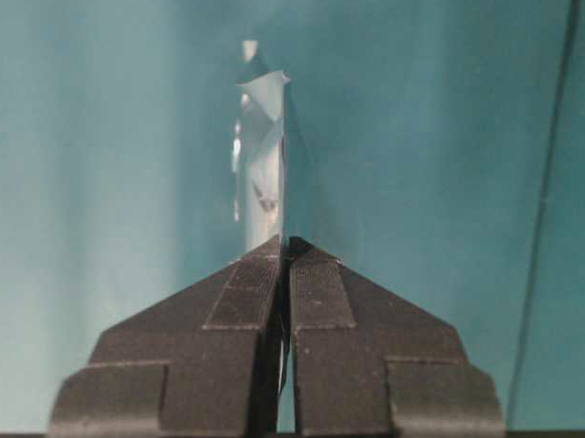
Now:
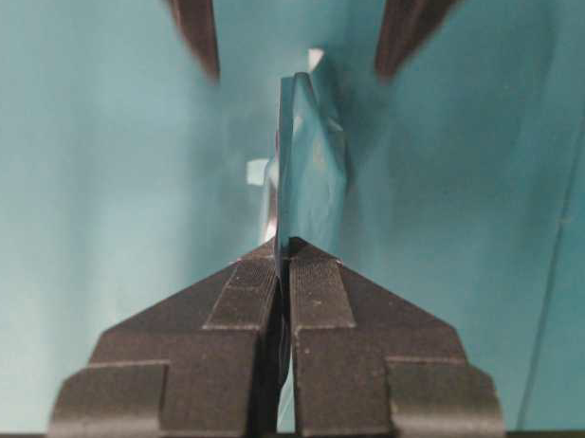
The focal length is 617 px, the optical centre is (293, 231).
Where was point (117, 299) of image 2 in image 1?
[111, 289]
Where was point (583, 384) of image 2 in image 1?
[570, 362]
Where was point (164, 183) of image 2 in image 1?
[152, 175]
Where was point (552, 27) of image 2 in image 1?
[521, 13]
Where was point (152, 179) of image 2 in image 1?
[140, 172]
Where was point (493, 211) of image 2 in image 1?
[473, 194]
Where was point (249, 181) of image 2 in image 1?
[234, 171]
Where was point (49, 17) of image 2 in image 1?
[37, 19]
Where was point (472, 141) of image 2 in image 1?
[449, 126]
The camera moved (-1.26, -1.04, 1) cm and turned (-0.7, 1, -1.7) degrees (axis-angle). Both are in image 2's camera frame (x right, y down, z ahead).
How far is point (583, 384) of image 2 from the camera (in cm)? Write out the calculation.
Match in image 1: (570, 362)
Lens distortion: small
Corrected for the turn = (570, 362) rotated by (0.7, -1, 1.7) degrees = (553, 361)
Disparity in x = 553 - 583 = -30 px
Pixels from centre = 553 - 293 = 260 px
Depth = (focal length * move right - pixels from centre * move ahead) / disparity = (617 * (-1.26) - 260 * 1) / (-30) = (-777.42 - 260) / (-30) = -1037.42 / (-30) = 34.6 cm
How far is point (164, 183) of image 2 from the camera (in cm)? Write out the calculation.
Match in image 1: (152, 175)
Lens distortion: small
Corrected for the turn = (152, 175) rotated by (0.7, -1, 1.7) degrees = (142, 163)
Disparity in x = 142 - 164 = -22 px
Pixels from centre = 142 - 293 = -151 px
Depth = (focal length * move right - pixels from centre * move ahead) / disparity = (617 * (-1.26) - (-151) * 1) / (-22) = (-777.42 - (-151)) / (-22) = -626.42 / (-22) = 28.5 cm
